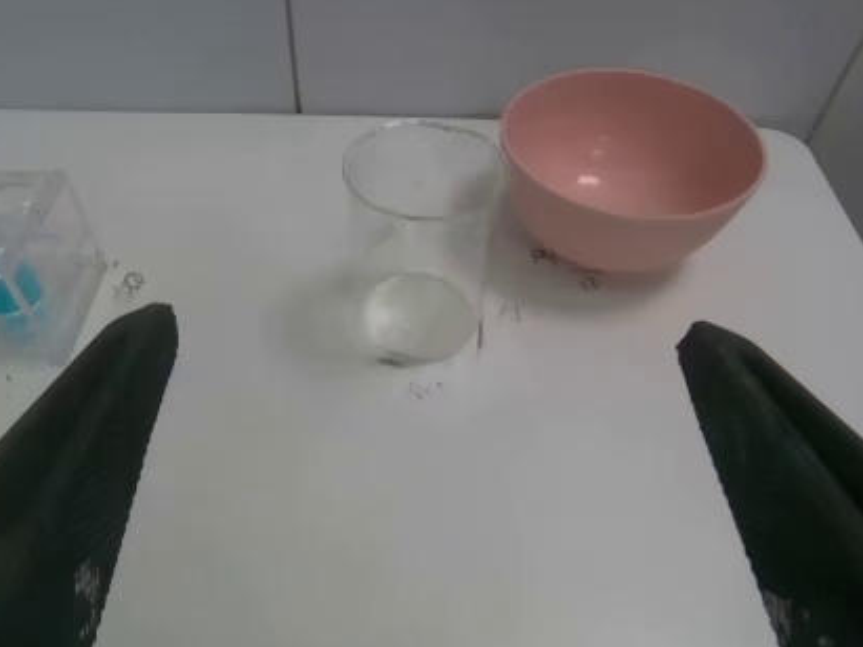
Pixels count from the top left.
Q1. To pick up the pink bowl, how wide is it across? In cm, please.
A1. 14.2 cm

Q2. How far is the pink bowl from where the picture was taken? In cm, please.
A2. 44.8 cm

